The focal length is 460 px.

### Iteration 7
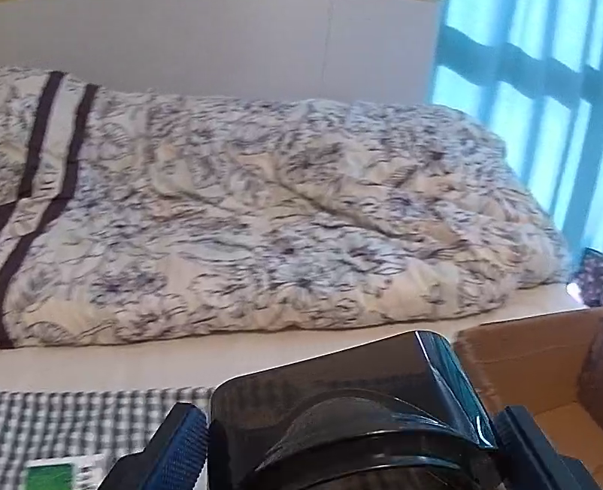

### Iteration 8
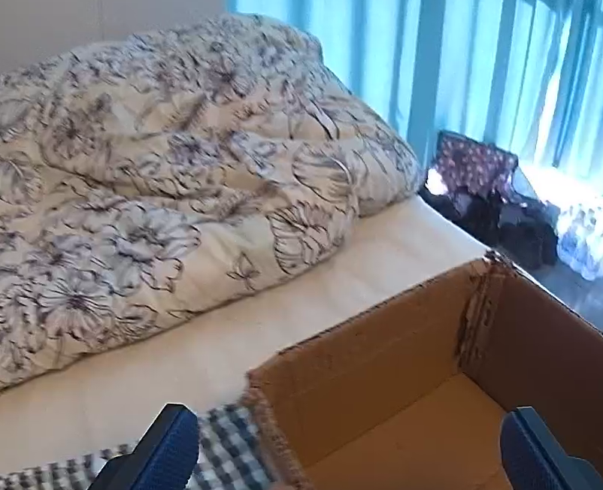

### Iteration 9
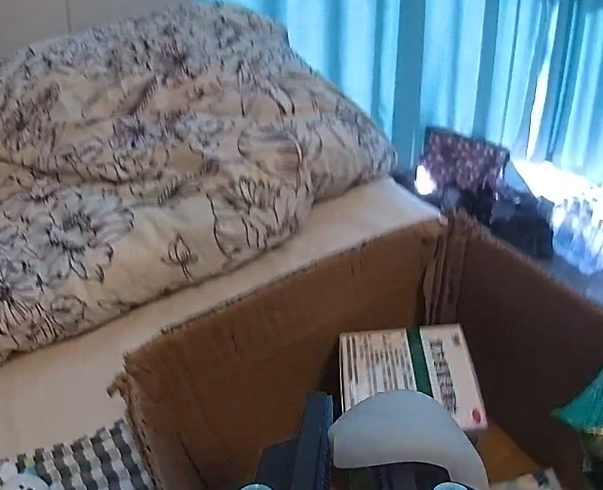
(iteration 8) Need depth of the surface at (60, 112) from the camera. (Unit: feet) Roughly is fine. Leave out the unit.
2
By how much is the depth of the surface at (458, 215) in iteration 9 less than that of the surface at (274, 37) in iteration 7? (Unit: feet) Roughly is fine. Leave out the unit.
3
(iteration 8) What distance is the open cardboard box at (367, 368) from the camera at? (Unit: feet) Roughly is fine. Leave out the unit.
1
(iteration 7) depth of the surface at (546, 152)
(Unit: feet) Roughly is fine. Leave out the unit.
5
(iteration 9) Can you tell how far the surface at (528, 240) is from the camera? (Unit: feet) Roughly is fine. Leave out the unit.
5
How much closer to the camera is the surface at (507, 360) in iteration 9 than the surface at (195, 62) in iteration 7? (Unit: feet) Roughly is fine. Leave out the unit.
3
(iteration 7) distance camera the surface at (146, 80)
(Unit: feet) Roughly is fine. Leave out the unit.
4
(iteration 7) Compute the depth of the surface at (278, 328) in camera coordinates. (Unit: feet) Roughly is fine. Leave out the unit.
2
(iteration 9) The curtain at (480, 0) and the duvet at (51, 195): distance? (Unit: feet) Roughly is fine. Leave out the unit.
6
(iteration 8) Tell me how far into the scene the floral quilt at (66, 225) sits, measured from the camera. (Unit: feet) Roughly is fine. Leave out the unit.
2
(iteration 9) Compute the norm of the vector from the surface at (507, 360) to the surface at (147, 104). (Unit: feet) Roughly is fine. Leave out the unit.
2
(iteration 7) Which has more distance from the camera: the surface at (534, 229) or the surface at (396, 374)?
surface at (534, 229)
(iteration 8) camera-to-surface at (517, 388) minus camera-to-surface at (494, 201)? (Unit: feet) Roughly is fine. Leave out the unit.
-4
